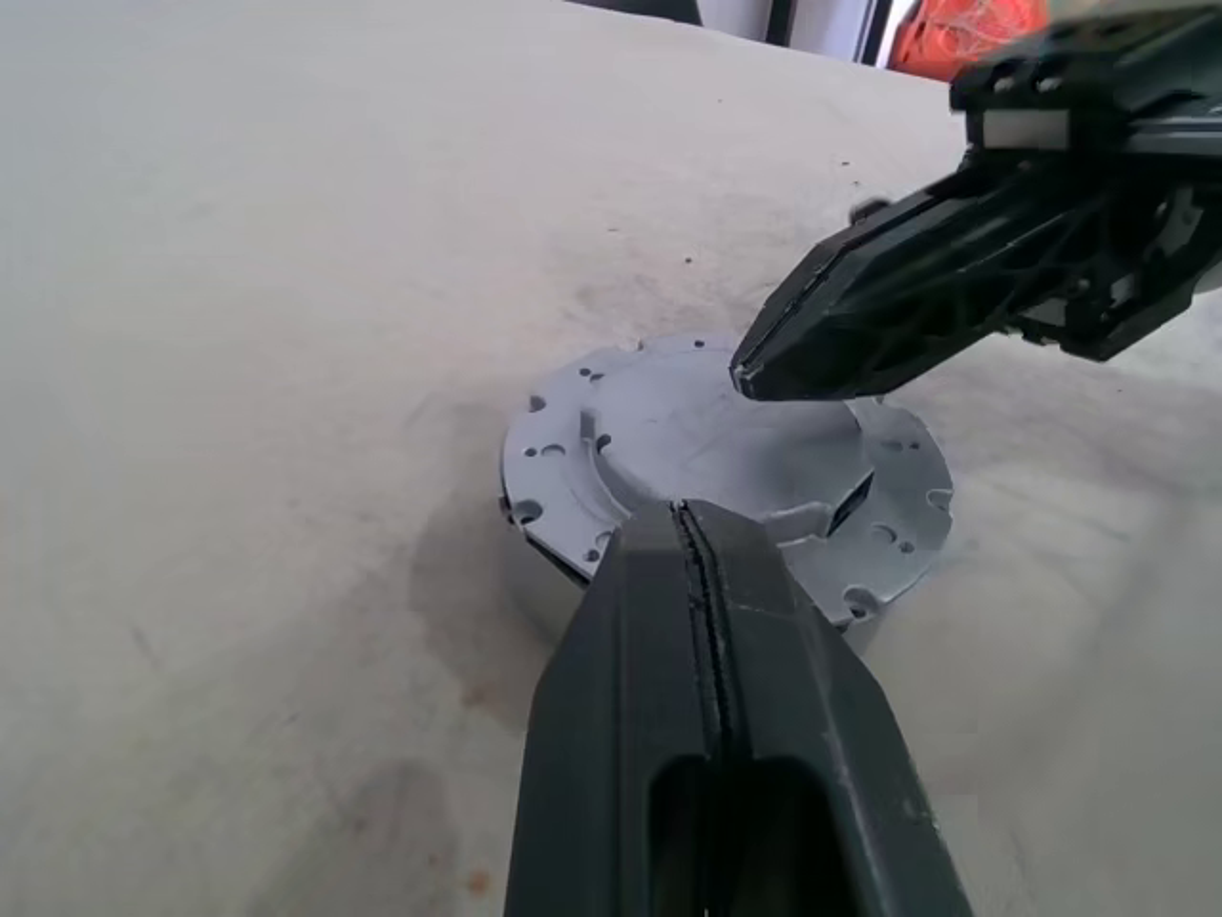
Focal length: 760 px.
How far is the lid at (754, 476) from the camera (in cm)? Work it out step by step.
Physical size ≈ 9.0 cm
Edge pixels: (508, 429), (951, 514)
Size in the image = √((951 − 508)² + (514 − 429)²) = 451 px
Depth = focal length × physical size / size in the image = 760 × 9.0 / 451 = 15.2 cm
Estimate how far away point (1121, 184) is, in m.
0.141
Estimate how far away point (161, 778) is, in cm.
13.8
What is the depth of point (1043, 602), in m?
0.184
